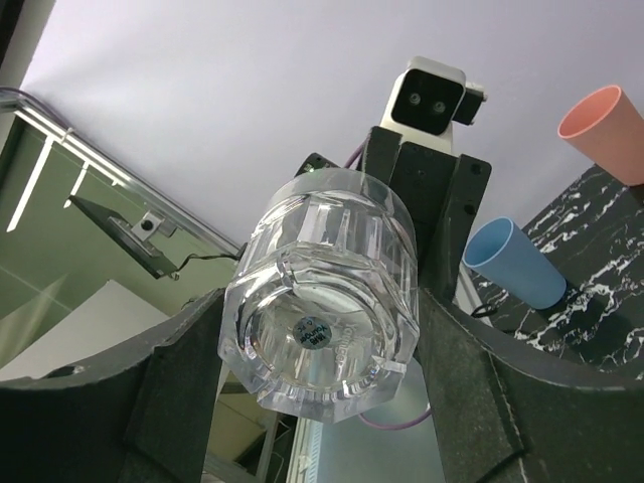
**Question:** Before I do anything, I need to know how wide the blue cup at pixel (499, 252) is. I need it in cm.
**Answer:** 7.3 centimetres

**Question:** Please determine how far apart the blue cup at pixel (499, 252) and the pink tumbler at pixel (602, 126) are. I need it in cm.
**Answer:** 20.9 centimetres

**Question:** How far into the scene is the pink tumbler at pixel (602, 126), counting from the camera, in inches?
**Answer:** 20.0 inches

